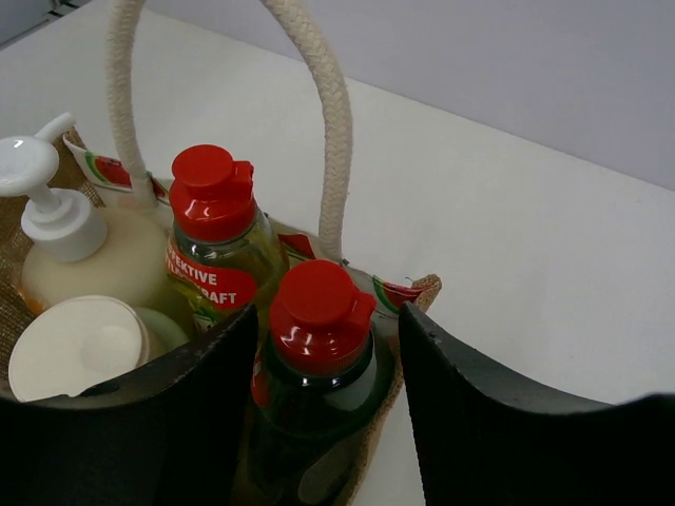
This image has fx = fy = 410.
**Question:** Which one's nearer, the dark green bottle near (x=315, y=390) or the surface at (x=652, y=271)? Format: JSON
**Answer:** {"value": "dark green bottle near (x=315, y=390)"}

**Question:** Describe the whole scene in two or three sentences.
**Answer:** A bag with a thick white rope handle stands on a white surface, filled with several bottles and containers. Two of the bottles have red caps, and beside them are a white pump dispenser and a container with a round white lid. Dark gripper fingers reach in from the bottom of the view around one of the red-capped bottles.

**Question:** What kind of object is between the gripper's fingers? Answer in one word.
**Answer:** Bottle

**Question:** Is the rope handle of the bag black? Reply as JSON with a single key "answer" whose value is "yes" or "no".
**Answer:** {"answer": "no"}

